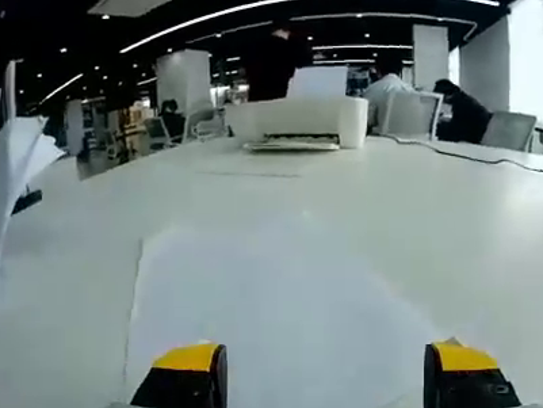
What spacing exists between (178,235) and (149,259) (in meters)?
0.06

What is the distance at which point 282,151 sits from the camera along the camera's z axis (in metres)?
0.94

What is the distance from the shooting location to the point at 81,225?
15.58 inches

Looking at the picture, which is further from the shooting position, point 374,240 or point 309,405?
point 374,240

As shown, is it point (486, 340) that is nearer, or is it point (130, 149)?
point (486, 340)

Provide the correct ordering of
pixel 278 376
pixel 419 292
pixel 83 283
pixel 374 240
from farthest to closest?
pixel 374 240, pixel 83 283, pixel 419 292, pixel 278 376

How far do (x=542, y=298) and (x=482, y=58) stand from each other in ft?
19.17

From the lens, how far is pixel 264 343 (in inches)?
6.84

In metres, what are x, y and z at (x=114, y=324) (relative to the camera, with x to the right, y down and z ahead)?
(-0.131, 0.092, 0.189)

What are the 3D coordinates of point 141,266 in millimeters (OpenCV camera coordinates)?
(-140, 63, 276)

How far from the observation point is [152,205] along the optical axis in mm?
472

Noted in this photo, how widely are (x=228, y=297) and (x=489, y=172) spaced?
0.81 meters

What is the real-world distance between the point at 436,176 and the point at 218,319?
60.7 centimetres

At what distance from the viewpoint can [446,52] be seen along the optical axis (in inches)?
164.87

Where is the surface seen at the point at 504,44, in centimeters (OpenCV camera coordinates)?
(342.2, -262.3, 278.9)

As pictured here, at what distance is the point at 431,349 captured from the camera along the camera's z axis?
0.08 meters

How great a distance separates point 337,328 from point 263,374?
6.4cm

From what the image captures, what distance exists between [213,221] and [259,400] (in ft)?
0.92

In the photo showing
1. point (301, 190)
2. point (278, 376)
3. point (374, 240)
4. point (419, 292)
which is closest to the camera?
point (278, 376)

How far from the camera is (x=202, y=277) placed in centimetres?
25.6

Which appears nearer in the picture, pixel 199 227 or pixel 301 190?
pixel 199 227

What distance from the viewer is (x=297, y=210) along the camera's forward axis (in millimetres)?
412

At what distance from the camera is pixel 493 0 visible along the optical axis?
2284 millimetres
